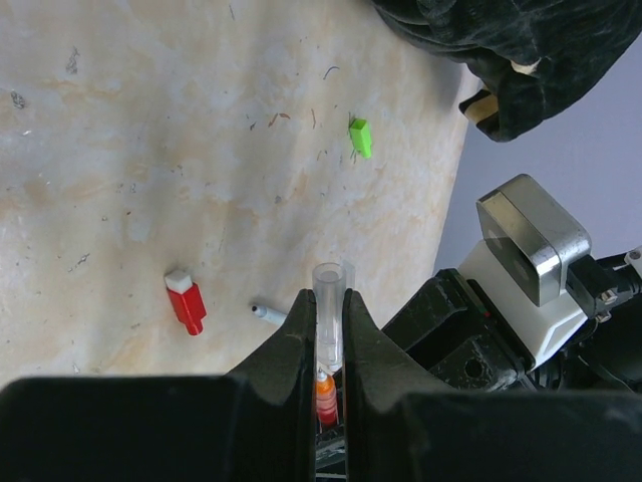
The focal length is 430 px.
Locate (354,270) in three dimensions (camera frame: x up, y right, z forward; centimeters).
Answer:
(-3.0, 3.4, 43.7)

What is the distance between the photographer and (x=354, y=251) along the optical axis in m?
0.43

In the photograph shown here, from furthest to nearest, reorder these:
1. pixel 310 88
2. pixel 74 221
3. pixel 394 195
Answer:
pixel 394 195, pixel 310 88, pixel 74 221

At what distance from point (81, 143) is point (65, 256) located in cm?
4.8

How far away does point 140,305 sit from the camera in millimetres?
224

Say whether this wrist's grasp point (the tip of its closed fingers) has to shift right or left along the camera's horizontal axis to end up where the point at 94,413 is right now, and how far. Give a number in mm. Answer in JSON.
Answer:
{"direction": "left", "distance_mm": 20}

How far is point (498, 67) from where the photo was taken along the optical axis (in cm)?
37.9

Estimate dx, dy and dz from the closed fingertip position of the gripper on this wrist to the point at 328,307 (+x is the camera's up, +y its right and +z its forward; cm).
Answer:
(-0.1, -0.1, -1.7)

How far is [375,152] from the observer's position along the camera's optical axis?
1.356 feet

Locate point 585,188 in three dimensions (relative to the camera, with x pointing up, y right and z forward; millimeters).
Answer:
(81, 406, 652)

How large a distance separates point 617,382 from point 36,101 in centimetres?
29.1

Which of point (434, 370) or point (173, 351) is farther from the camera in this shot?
point (173, 351)

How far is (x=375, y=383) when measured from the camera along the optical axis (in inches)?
2.78

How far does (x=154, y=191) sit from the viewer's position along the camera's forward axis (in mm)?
214

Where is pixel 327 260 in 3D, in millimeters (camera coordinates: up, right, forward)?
(-17, 6, 386)

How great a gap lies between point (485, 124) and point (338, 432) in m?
0.45

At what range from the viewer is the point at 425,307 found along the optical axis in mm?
200

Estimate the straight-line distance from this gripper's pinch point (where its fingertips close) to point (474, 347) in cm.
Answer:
7.2

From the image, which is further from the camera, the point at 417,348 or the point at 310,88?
the point at 310,88

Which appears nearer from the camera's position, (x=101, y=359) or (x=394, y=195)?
(x=101, y=359)

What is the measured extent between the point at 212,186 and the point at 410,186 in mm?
321

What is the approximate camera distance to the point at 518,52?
0.31 meters

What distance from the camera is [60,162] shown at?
172mm

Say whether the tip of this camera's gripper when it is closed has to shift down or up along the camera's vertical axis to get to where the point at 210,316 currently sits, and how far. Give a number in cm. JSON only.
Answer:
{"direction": "down", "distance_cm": 2.8}

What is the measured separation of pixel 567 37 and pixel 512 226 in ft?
0.73

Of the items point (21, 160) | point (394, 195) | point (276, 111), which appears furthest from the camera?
point (394, 195)

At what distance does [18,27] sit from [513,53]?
30.2 centimetres
